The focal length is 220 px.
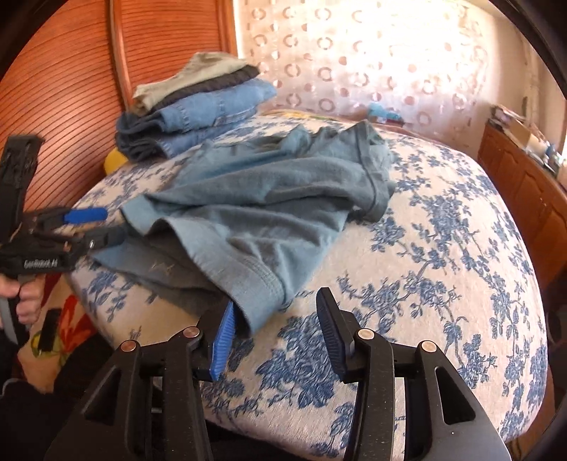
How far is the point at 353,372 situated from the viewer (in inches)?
2.40

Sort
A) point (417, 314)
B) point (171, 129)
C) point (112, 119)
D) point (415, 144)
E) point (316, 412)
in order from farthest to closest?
point (112, 119)
point (415, 144)
point (171, 129)
point (417, 314)
point (316, 412)

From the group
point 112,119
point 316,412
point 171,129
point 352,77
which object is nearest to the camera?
point 316,412

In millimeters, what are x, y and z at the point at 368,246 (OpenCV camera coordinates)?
(72, 9, 163)

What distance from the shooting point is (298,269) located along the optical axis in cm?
14.1

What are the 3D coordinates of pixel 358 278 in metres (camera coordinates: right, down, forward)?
(0.057, 0.031, 0.143)

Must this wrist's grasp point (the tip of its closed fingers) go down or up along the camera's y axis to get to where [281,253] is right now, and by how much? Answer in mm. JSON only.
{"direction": "up", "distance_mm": 25}

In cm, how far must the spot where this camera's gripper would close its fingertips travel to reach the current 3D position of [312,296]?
2.4

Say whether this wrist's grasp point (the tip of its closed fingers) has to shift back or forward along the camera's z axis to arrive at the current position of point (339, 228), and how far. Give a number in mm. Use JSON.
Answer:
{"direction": "forward", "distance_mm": 39}

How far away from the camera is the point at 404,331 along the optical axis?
0.111m

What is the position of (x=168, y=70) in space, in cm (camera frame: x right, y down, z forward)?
(-49.3, -75.0, 69.1)

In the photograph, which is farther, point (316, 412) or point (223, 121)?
point (223, 121)

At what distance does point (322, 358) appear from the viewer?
107 mm

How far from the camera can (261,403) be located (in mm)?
90

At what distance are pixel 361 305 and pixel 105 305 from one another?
0.651 feet

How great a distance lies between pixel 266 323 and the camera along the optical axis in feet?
0.413

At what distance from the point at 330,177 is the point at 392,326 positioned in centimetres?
12.8

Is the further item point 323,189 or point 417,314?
point 323,189

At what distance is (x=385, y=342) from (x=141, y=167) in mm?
403

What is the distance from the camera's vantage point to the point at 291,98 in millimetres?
1855

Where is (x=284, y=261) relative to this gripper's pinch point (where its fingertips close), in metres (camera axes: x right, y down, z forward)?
(0.004, -0.020, 0.010)

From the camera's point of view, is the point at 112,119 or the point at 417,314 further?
the point at 112,119

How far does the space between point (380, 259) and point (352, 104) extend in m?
2.022

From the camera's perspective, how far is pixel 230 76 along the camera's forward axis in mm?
309

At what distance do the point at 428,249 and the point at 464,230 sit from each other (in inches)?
2.67

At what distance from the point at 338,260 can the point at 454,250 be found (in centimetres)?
11.7

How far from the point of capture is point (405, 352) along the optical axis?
0.065m
